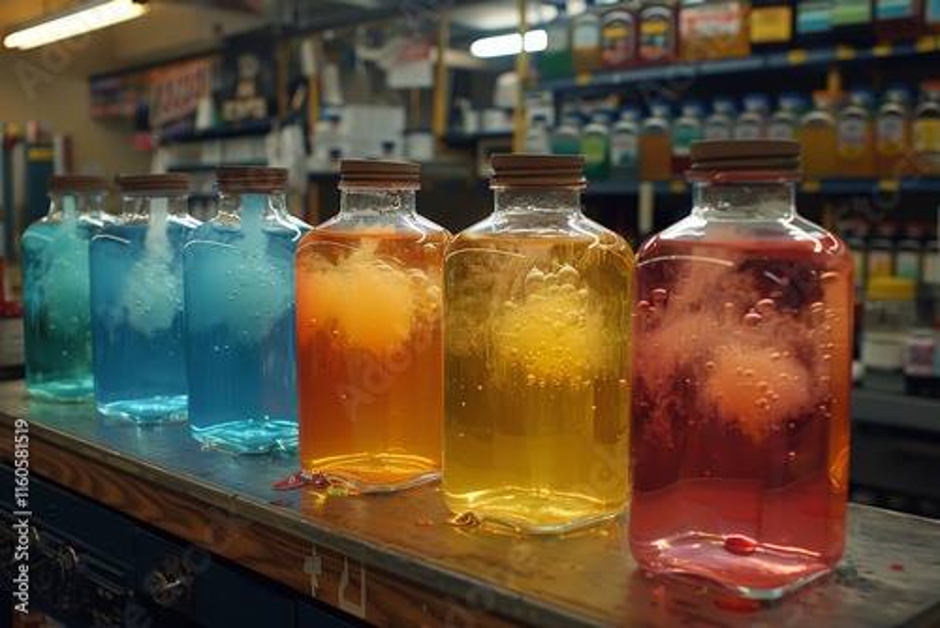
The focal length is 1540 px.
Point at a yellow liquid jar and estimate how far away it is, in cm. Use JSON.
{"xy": [536, 354], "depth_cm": 78.8}
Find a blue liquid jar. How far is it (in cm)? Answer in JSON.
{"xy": [245, 314], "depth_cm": 95.2}
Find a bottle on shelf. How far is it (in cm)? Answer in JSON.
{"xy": [741, 380], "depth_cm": 72.2}
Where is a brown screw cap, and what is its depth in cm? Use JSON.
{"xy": [536, 170], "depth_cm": 78.4}
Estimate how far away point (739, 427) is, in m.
0.721
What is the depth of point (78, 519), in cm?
103.7
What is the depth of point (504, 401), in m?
0.795
